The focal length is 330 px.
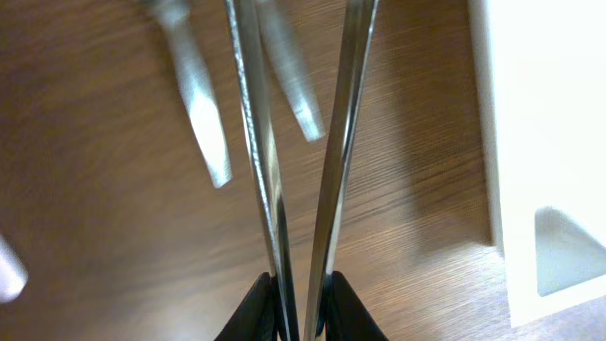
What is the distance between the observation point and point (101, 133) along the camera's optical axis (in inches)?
7.65

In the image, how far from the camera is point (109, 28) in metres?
0.181

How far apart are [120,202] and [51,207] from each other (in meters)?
0.040

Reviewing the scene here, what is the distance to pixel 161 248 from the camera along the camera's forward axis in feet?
0.719

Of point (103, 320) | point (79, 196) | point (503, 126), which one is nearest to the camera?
point (503, 126)

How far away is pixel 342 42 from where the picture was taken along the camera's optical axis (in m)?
0.204

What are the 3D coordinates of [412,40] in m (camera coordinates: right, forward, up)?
(0.071, 0.210, 0.084)

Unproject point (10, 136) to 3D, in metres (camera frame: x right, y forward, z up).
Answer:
(-0.169, 0.187, 0.020)

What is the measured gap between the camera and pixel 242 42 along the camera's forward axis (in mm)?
194

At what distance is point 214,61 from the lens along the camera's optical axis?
19.4 cm

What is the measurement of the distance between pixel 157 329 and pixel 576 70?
0.355 metres

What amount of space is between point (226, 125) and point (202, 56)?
43 mm

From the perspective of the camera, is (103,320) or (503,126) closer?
(503,126)

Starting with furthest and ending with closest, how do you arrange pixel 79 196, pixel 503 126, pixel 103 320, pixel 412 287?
pixel 412 287 → pixel 103 320 → pixel 79 196 → pixel 503 126

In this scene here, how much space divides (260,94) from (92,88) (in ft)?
0.318

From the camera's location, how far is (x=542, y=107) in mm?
234

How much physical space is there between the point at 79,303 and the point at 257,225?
133 mm

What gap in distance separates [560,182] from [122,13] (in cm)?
32.6

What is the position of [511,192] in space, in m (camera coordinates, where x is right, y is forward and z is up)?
(0.125, 0.192, -0.013)

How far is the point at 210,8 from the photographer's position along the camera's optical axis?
0.186m

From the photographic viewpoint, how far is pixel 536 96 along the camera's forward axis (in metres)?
0.232

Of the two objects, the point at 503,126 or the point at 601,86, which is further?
the point at 601,86

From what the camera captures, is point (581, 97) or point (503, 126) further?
point (581, 97)
